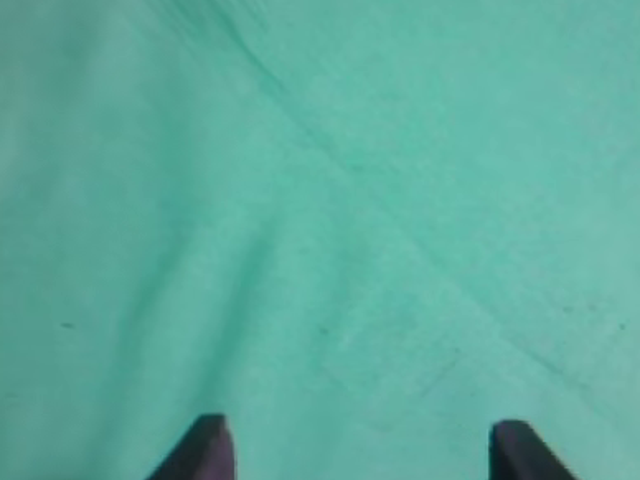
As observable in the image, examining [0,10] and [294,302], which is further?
[0,10]

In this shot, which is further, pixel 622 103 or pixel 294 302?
pixel 622 103

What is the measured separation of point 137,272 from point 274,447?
71 mm

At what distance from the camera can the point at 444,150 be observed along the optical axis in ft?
0.918

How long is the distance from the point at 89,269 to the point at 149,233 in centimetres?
2.1

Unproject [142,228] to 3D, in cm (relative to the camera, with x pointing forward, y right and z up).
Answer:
(26.7, -5.7, 0.4)

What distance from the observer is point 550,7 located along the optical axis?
1.014 feet

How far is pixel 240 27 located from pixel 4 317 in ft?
0.442

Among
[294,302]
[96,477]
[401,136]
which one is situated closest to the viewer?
[96,477]

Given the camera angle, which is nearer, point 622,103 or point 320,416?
point 320,416

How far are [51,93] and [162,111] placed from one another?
0.040m

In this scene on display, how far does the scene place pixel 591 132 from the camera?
0.923 ft

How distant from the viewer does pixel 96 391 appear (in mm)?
241

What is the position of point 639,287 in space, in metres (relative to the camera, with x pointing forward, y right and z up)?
(0.253, 0.102, -0.015)

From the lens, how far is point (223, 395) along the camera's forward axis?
24.0cm

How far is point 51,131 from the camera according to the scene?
0.286 metres

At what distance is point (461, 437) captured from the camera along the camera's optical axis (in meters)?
0.233

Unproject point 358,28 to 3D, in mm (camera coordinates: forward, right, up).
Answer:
(307, 15, 80)

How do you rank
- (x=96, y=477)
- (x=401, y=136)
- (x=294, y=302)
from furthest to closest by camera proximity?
(x=401, y=136) > (x=294, y=302) > (x=96, y=477)

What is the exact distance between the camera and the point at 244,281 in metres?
0.257

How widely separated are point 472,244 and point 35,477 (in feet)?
0.482

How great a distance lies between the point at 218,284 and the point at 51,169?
0.072 meters

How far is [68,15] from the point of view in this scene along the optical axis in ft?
1.022
